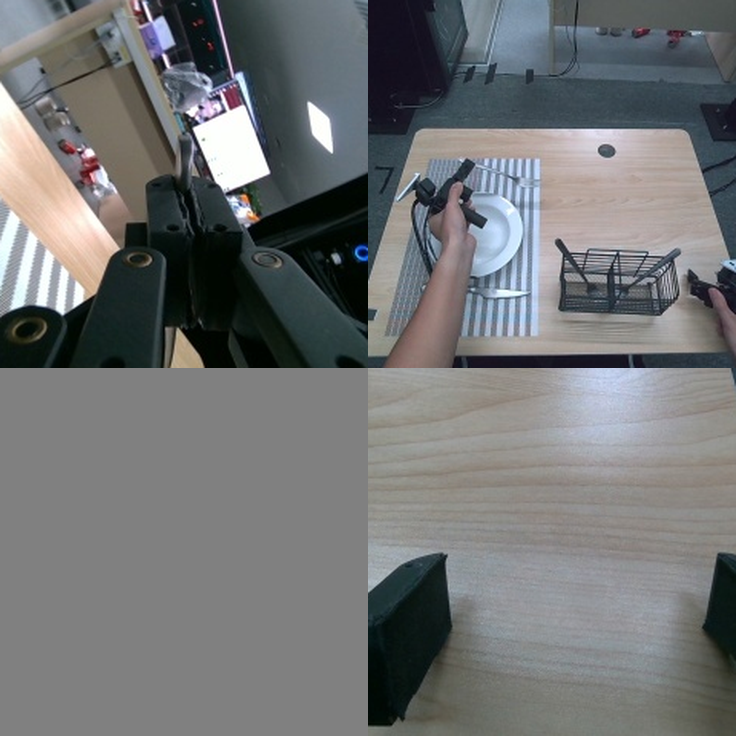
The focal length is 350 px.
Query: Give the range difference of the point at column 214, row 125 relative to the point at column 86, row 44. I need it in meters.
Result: 0.69 m
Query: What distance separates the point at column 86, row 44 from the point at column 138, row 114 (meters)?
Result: 0.37 m
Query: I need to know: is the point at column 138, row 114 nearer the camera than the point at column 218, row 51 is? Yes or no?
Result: yes
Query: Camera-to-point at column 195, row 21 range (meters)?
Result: 1.80 m
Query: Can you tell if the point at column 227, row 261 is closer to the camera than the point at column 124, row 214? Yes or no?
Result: yes
